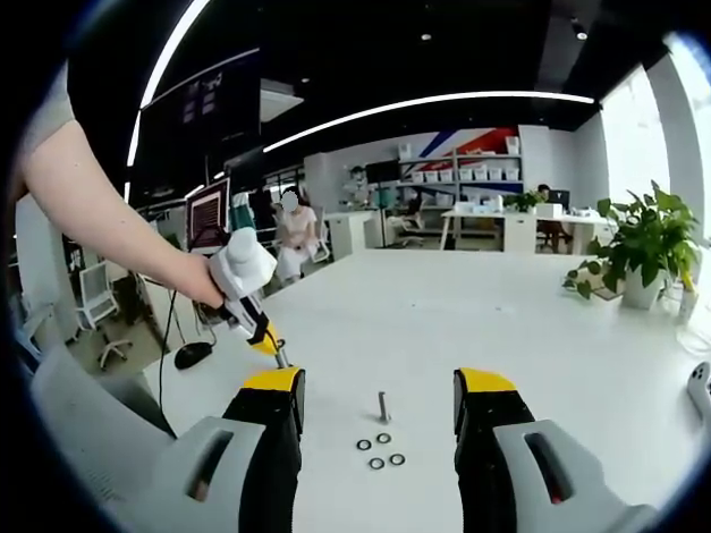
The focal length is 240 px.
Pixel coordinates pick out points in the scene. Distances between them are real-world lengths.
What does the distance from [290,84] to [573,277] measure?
362.8cm

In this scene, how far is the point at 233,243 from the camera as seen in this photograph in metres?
0.25

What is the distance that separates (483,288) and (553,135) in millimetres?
5493

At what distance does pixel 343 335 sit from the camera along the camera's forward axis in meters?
0.52

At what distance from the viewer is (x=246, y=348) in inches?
19.31

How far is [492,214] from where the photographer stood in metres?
2.63

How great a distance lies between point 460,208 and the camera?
9.940 ft

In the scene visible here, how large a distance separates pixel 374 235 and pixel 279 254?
2.28 meters

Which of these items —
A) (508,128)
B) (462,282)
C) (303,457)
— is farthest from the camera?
(508,128)

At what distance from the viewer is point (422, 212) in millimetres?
5414

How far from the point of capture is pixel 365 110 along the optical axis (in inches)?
140.99

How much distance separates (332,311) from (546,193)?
3476 millimetres

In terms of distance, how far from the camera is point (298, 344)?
1.636ft

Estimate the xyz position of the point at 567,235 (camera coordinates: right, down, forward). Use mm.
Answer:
(3287, -490, 2625)

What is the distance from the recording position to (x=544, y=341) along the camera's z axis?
350 mm

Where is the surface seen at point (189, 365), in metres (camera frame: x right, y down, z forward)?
(-0.380, 0.222, 0.412)

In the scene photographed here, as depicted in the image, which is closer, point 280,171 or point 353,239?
point 353,239

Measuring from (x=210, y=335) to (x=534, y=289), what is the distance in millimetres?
945

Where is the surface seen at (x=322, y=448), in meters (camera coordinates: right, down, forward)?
(-0.048, 0.236, 0.243)

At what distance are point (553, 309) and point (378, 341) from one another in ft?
1.50

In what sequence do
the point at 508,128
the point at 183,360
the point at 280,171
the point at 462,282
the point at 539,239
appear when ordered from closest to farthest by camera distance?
the point at 183,360 < the point at 462,282 < the point at 539,239 < the point at 508,128 < the point at 280,171

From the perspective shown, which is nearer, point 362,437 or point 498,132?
point 362,437

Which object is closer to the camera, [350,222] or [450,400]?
[450,400]
